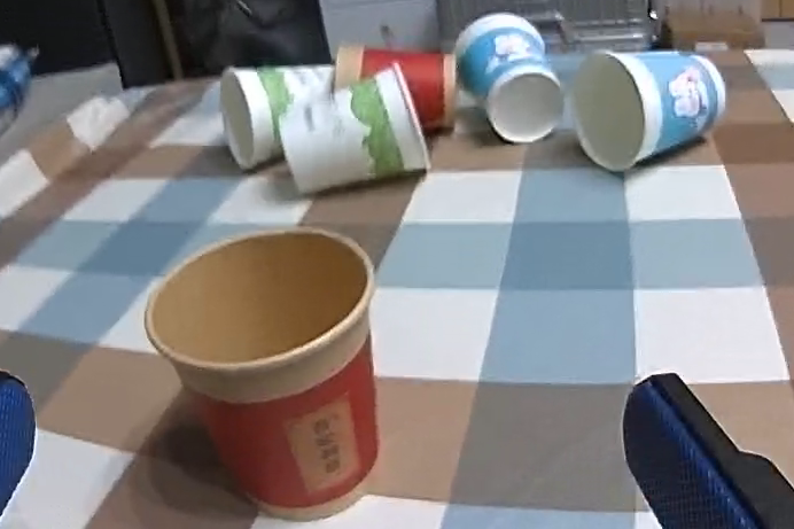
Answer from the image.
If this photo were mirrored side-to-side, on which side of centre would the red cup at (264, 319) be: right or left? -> right
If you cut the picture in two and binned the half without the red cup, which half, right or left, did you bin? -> right
